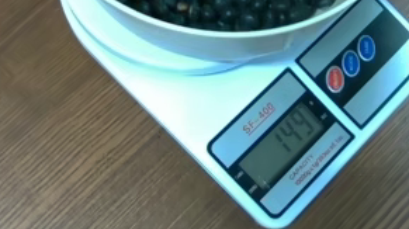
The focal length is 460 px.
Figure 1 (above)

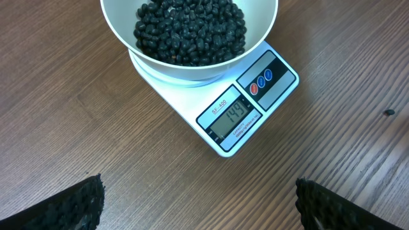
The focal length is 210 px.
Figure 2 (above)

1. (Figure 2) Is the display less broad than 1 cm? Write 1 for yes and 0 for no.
0
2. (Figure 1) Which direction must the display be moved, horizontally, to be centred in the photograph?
Left.
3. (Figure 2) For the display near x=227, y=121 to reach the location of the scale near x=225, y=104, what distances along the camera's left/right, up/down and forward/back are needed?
0.3 cm left; 2.1 cm up; 0.3 cm forward.
